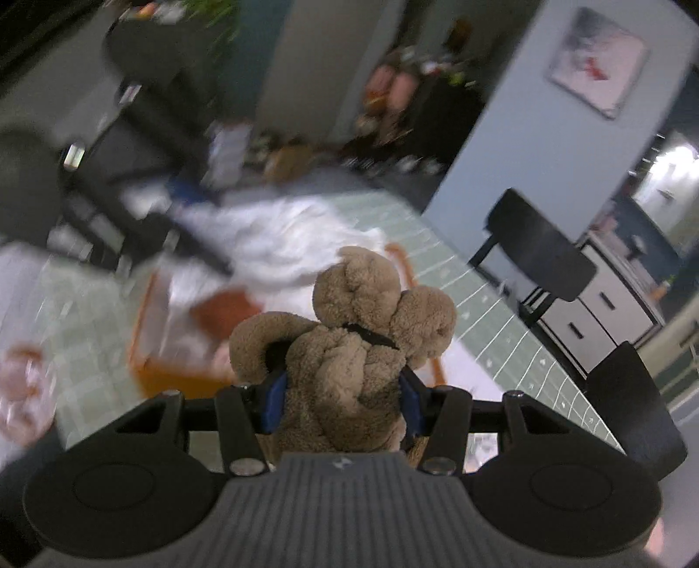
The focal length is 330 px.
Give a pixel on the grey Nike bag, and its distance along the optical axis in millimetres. Not in view
For this image, determine the depth of the orange tray at pixel <174, 375>. 229 mm
Depth estimate for pixel <398, 188>, please. 2610 mm
